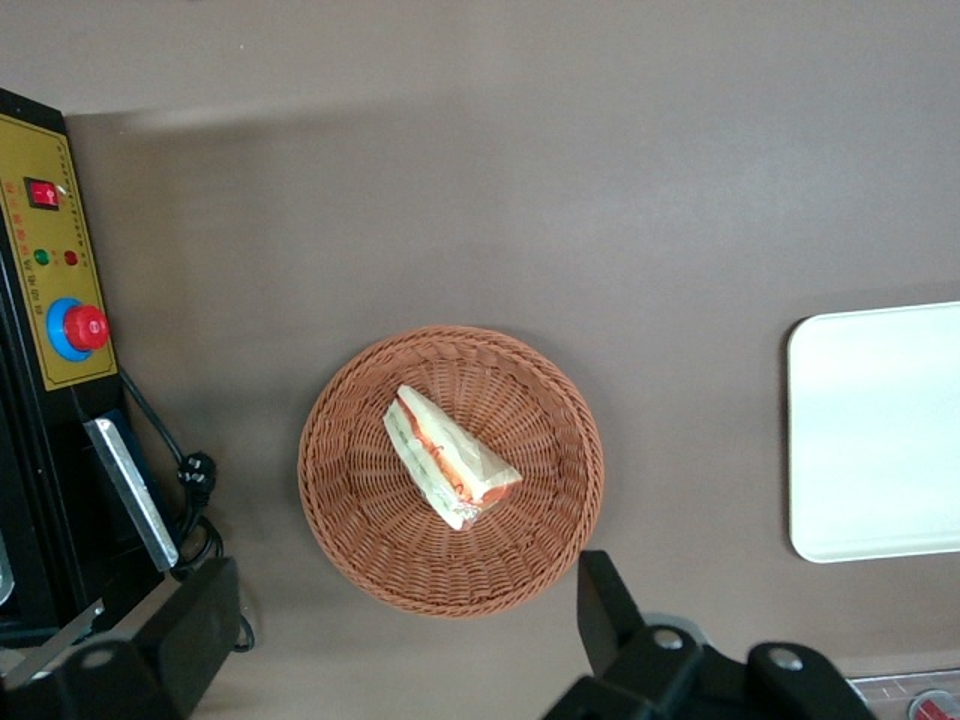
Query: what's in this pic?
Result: A sandwich sits in a round woven basket on a grey surface, with a black machine with a yellow control panel on the left, a white tray on the right and black gripper parts along the bottom edge.
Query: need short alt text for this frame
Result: Sandwich in a round wicker basket between a black machine and a white tray.
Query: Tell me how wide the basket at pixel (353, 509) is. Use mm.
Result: 293
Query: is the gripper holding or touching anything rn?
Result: No, the gripper jaws are open with nothing held between them.
